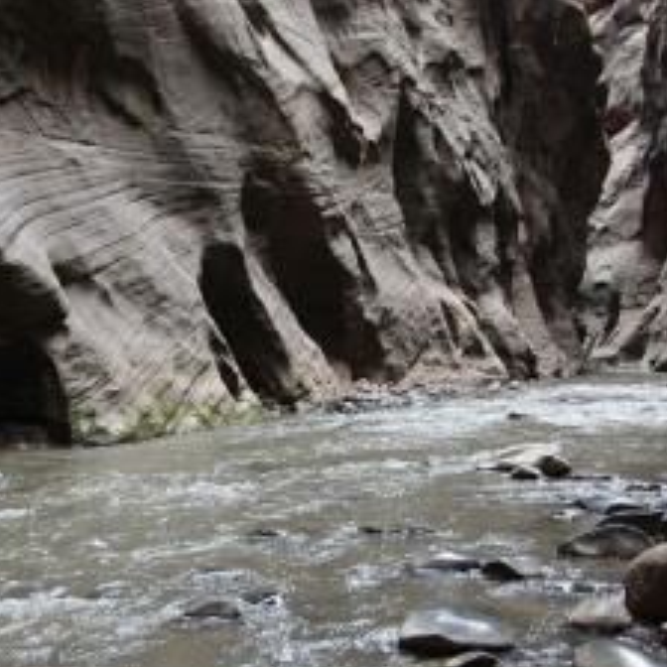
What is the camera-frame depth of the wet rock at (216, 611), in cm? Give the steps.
Opposite edges: (182, 612), (243, 612)
True size across the line of sight ≈ 21.6 cm
Size in the image = 243 - 182 = 61 px
Focal length ≈ 960 px
Distance from the camera = focal length * true size / size in the image = 960 * 21.6 / 61 = 339.9 cm
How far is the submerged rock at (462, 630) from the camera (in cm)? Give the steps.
Opposite edges: (396, 641), (511, 633)
True size across the line of sight ≈ 35.1 cm
Size in the image = sqrt((511 - 396)^2 + (641 - 633)^2) = 115 px
Distance from the camera = focal length * true size / size in the image = 960 * 35.1 / 115 = 293.0 cm
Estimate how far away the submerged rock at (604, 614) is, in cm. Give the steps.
Opposite edges: (566, 619), (633, 619)
True size across the line of sight ≈ 21.5 cm
Size in the image = 633 - 566 = 67 px
Distance from the camera = focal length * true size / size in the image = 960 * 21.5 / 67 = 308.1 cm
